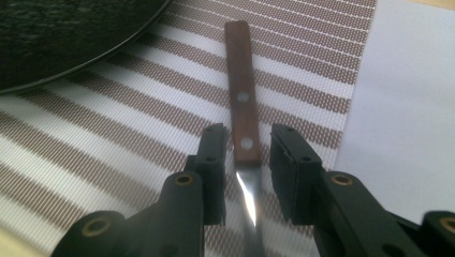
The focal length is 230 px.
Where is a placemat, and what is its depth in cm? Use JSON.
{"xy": [100, 131], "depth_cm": 12.8}
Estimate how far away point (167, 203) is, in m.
0.057
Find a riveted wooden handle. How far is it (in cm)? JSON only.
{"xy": [240, 76], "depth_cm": 13.6}
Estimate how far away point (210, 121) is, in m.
0.129
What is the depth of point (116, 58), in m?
0.152
